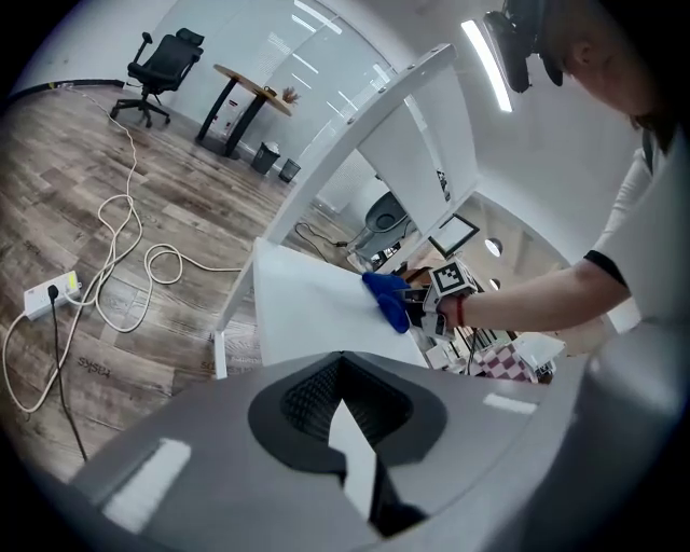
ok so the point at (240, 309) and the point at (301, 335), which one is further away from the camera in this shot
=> point at (240, 309)
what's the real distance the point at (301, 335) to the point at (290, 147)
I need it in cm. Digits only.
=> 275
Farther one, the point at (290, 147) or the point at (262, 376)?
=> point at (290, 147)
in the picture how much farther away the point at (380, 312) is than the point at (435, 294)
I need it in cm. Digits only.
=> 6
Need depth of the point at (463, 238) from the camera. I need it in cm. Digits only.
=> 140
